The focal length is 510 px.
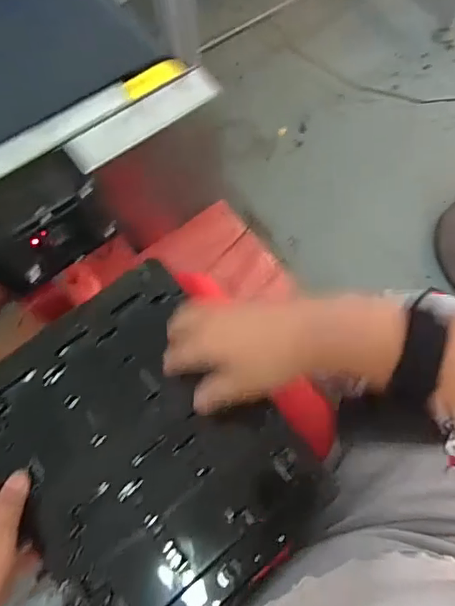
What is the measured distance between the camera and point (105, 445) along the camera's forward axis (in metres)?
0.475

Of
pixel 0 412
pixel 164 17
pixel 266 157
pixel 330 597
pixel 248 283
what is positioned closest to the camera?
pixel 330 597

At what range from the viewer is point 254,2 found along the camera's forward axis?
1.377 metres

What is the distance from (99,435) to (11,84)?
0.435 meters

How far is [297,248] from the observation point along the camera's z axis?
1.312 meters

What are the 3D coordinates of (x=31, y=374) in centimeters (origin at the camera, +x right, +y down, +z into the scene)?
(-17.3, 6.2, 47.7)

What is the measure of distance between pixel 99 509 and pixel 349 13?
138.4 cm

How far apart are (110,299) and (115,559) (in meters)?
0.219

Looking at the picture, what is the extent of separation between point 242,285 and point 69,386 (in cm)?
66.1

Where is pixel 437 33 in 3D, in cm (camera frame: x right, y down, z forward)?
(62.1, -79.8, 138.6)

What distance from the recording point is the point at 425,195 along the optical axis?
4.410 ft

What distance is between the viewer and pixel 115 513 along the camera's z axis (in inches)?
17.87

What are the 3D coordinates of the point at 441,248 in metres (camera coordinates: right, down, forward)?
(0.519, -0.133, 1.183)

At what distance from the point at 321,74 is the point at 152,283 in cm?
99.7

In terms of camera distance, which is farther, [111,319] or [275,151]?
[275,151]

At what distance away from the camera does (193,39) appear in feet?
2.528

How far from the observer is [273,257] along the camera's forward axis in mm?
1176

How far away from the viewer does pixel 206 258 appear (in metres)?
1.088

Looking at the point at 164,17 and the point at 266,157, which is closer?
the point at 164,17

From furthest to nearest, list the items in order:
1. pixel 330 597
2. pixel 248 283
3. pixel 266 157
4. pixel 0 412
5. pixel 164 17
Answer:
pixel 266 157
pixel 248 283
pixel 164 17
pixel 0 412
pixel 330 597

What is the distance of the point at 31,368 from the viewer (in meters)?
0.477

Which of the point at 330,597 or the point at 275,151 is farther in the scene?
the point at 275,151

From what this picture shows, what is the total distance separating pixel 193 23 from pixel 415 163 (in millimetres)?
811
